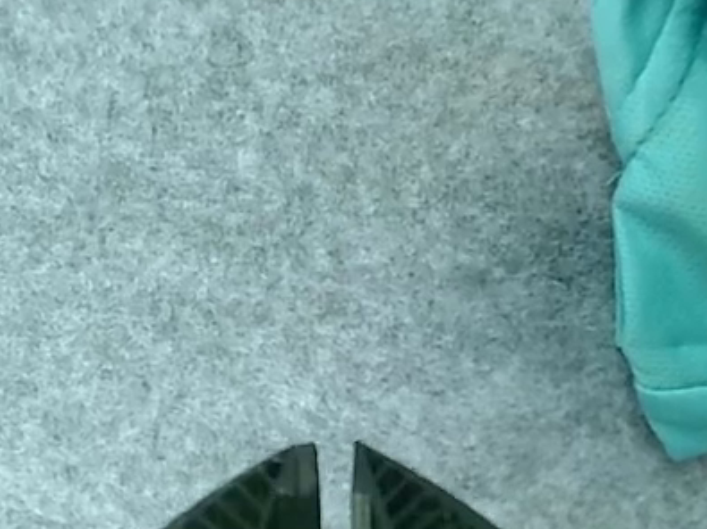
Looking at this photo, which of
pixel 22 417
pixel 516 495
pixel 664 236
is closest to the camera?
pixel 664 236

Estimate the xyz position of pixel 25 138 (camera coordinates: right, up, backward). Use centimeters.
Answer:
(-7.8, 3.0, -19.9)

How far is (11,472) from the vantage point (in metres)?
0.205

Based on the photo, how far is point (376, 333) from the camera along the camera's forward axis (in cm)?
18.5

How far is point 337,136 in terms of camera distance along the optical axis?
18.4cm

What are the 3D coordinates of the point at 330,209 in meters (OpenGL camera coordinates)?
(-0.005, 0.012, -0.185)

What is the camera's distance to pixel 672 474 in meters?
0.173

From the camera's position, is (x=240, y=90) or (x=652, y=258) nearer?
(x=652, y=258)

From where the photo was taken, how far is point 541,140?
17.6cm

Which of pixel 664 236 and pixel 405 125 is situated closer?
pixel 664 236

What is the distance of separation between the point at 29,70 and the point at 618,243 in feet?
0.461

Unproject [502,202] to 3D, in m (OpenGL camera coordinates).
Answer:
(0.032, 0.013, -0.178)

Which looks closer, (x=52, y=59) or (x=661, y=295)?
(x=661, y=295)

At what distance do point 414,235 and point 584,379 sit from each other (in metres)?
0.049

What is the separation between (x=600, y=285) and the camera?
17.4 cm

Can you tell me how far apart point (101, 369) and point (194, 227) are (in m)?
0.043

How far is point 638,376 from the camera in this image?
0.522ft

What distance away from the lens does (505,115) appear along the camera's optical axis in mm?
177

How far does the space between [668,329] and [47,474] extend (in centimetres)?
15.2

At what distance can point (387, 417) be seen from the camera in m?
0.185

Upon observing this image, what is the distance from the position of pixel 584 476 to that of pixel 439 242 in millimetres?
62

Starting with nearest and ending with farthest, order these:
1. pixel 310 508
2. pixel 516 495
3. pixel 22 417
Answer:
pixel 310 508
pixel 516 495
pixel 22 417
